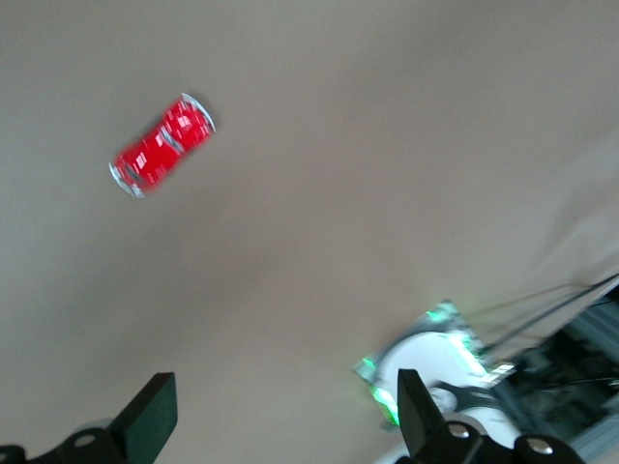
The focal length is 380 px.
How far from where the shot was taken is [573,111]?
0.514 metres

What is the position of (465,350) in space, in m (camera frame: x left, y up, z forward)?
(-0.255, -0.190, 0.620)

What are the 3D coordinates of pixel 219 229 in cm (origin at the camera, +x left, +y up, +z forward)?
(11.3, 0.8, 45.2)

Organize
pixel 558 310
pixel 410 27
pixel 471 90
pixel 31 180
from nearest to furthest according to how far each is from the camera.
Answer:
pixel 31 180 → pixel 410 27 → pixel 471 90 → pixel 558 310

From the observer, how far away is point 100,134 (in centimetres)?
37.6

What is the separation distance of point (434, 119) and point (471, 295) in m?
0.307

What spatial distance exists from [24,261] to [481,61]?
57.3 cm

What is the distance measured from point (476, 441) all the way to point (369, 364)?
1.803 ft

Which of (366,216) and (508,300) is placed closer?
(366,216)

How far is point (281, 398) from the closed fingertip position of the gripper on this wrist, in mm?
483

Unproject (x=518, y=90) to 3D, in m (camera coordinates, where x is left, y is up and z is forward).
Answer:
(-0.266, 0.188, 0.478)

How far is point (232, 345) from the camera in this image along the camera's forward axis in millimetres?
530

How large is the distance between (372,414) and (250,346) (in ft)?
0.967

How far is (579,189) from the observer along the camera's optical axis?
1.902 ft

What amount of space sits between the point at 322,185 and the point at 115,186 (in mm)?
232

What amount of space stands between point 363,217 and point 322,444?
0.445 meters

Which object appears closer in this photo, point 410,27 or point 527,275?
point 410,27

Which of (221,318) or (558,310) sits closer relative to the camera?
(221,318)

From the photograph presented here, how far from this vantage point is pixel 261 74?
391 mm

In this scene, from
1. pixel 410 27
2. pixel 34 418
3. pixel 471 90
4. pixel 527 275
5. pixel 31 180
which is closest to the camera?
pixel 31 180

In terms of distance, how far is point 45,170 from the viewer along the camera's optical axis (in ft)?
1.234

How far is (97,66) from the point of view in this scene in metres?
0.351

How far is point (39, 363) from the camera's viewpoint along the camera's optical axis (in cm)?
46.3

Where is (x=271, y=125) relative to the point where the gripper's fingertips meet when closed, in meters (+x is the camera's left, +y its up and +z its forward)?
(0.035, 0.186, 0.252)

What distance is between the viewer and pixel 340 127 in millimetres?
437

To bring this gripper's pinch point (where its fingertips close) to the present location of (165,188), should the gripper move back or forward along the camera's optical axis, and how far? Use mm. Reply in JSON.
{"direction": "forward", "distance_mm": 251}

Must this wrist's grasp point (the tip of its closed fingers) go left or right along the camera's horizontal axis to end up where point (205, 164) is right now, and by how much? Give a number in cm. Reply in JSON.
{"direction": "left", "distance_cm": 10.8}
